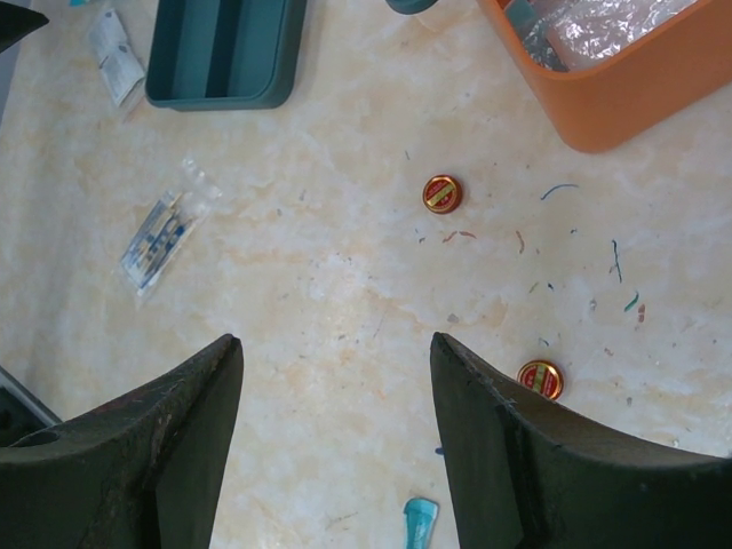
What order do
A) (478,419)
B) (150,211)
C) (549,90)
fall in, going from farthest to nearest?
1. (150,211)
2. (549,90)
3. (478,419)

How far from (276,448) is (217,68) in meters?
0.325

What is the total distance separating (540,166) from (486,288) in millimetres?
83

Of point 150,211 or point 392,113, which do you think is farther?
point 150,211

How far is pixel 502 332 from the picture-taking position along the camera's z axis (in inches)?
12.33

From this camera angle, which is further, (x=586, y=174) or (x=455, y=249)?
(x=455, y=249)

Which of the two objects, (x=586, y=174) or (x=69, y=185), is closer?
(x=586, y=174)

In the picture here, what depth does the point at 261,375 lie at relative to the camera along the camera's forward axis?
398 millimetres

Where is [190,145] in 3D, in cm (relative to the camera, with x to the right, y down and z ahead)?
(-16.3, -12.0, 45.4)

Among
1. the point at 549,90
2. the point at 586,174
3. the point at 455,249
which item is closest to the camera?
the point at 549,90

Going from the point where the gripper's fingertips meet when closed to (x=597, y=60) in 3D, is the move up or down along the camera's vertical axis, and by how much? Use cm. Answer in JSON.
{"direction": "up", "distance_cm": 13.4}

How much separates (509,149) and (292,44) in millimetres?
197

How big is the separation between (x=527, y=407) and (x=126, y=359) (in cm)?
47.1

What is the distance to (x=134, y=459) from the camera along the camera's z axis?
0.071 meters

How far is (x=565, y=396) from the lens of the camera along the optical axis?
294mm

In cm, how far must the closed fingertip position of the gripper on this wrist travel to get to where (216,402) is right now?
4.3

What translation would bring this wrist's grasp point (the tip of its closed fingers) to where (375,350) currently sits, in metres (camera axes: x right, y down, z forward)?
(0.016, 0.033, 0.204)

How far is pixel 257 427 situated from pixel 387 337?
0.138 m

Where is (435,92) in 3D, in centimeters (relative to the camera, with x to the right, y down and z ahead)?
(4.8, -12.7, 34.5)

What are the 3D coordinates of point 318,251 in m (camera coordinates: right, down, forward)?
(-0.037, -0.018, 0.381)

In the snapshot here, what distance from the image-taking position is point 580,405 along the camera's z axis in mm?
290

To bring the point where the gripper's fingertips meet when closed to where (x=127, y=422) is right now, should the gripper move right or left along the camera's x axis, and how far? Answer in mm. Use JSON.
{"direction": "left", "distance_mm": 30}

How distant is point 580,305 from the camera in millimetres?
294

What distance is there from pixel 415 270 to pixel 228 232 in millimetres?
178

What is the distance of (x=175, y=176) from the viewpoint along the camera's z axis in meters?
0.461

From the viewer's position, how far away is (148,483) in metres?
0.076

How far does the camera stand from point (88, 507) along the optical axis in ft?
0.189
